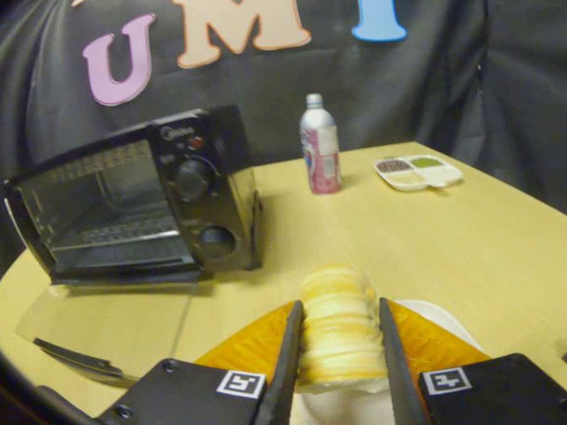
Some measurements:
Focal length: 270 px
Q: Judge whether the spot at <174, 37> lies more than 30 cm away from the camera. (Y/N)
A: Y
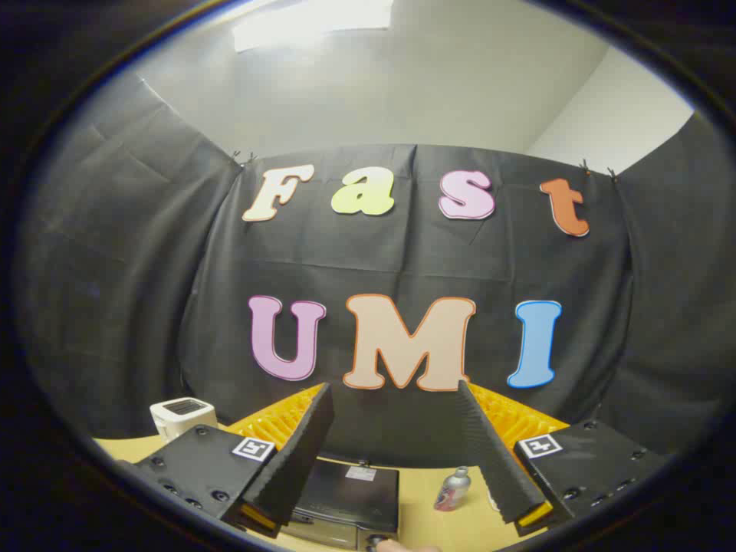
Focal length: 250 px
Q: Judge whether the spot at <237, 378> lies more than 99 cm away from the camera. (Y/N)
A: N
